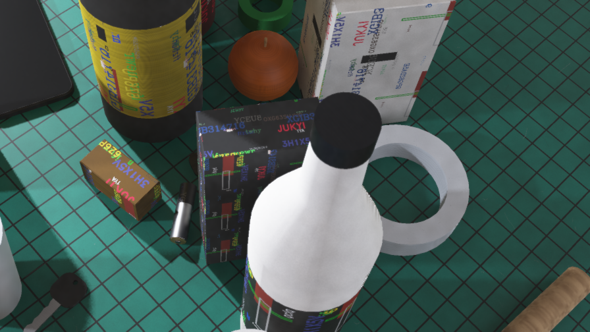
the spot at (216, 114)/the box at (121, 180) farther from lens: The box at (121, 180)
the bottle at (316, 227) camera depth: 388mm
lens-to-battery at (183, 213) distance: 618mm
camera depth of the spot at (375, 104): 660mm
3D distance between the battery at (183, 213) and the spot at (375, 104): 189mm
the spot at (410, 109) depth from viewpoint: 680mm
